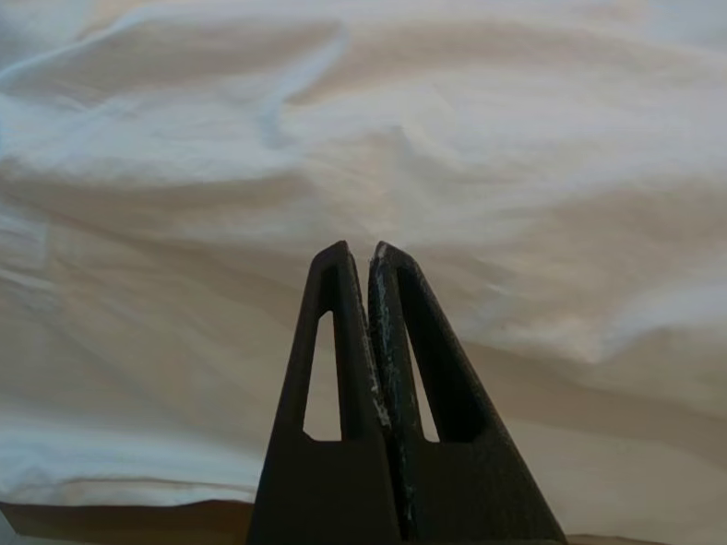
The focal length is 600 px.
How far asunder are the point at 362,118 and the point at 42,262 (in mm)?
227

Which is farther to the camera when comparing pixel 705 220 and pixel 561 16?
pixel 561 16

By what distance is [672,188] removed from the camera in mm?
274

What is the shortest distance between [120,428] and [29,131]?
0.24 m

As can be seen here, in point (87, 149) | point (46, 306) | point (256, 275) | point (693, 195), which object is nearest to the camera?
point (693, 195)

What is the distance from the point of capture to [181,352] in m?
0.40

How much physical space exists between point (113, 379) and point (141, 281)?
98 millimetres

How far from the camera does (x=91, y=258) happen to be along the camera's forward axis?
359 mm

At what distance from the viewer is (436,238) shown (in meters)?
0.28

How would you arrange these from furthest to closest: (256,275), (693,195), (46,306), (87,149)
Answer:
(46,306), (256,275), (87,149), (693,195)

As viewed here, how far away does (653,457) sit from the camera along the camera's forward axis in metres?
0.38

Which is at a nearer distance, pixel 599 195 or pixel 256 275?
pixel 599 195

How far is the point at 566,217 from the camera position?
0.28 metres

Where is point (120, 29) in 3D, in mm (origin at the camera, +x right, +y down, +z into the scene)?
(-123, -123, 293)

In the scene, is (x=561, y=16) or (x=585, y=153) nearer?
(x=585, y=153)

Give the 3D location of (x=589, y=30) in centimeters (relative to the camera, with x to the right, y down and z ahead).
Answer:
(11.2, -12.1, 30.5)

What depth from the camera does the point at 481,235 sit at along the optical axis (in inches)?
11.04

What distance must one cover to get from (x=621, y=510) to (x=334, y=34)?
1.161 ft

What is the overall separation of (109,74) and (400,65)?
0.496ft

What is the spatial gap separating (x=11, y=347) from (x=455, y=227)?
1.103ft

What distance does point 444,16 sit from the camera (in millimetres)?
294

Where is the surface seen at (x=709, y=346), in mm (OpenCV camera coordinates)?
(161, 34, 285)

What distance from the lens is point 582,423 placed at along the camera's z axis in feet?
1.23
